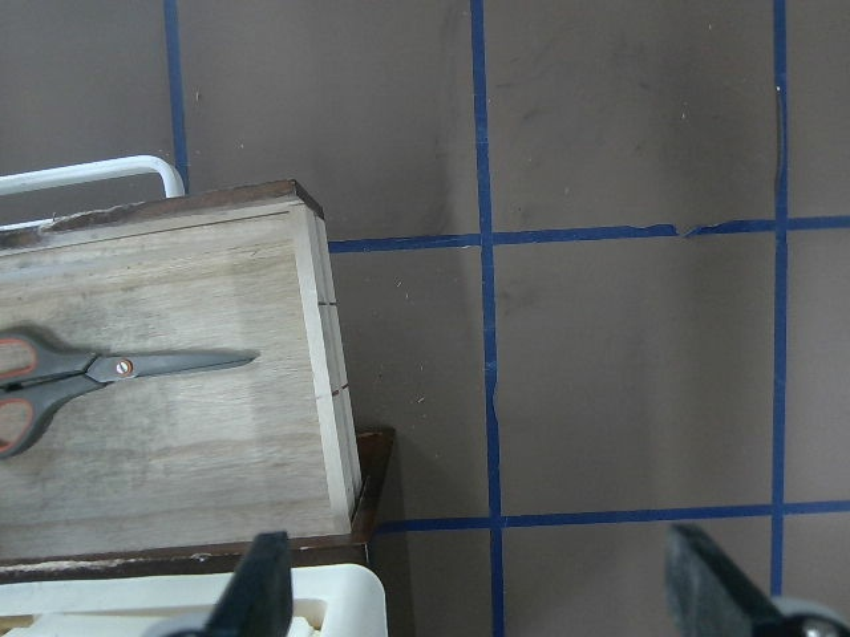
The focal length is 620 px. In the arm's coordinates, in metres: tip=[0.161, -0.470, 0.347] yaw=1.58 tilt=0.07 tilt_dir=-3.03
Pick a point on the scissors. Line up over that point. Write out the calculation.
Scissors: at (43, 374)
Spot straight below the gripper: (449, 376)
Gap right in the picture: about -0.253 m
Gap up in the picture: about 0.023 m
Picture right, in the arm's axes = (cos(yaw), sin(yaw)) = (cos(1.58), sin(1.58)) = (-0.009, 1.000)
Picture up, in the arm's axes = (-sin(yaw), cos(yaw)) = (-1.000, -0.009)
Move = gap right * picture right + gap up * picture up = -0.253 * (-0.009, 1.000) + 0.023 * (-1.000, -0.009) = (-0.021, -0.253) m
New position = tip + move = (0.161, -0.470) + (-0.021, -0.253) = (0.140, -0.723) m
Length of the move = sqrt((-0.021)^2 + (-0.253)^2) = 0.254 m
Lined up to begin with (within 0.02 m)? 0.254 >= 0.02, so no
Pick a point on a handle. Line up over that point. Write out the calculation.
Handle: at (28, 408)
Spot straight below the gripper: (449, 376)
Gap right in the picture: about -0.266 m
Gap up in the picture: about 0.001 m
Picture right, in the arm's axes = (cos(yaw), sin(yaw)) = (cos(1.58), sin(1.58)) = (-0.009, 1.000)
Picture up, in the arm's axes = (-sin(yaw), cos(yaw)) = (-1.000, -0.009)
Move = gap right * picture right + gap up * picture up = -0.266 * (-0.009, 1.000) + 0.001 * (-1.000, -0.009) = (0.001, -0.266) m
New position = tip + move = (0.161, -0.470) + (0.001, -0.266) = (0.162, -0.736) m
Length of the move = sqrt(0.001^2 + (-0.266)^2) = 0.266 m
Lined up to begin with (within 0.02 m)? 0.266 >= 0.02, so no
